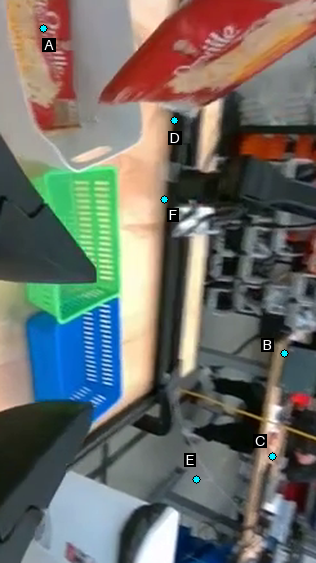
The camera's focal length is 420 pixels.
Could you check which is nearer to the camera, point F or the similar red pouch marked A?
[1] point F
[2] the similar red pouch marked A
2
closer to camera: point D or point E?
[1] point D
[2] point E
1
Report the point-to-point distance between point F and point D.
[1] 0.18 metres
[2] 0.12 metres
2
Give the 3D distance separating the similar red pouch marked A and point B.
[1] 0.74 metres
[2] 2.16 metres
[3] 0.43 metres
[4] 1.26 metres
2
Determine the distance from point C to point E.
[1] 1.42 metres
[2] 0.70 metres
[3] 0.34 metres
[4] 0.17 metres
1
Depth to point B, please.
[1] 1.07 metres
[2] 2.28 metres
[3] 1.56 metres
2
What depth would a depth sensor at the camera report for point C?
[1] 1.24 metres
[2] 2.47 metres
2
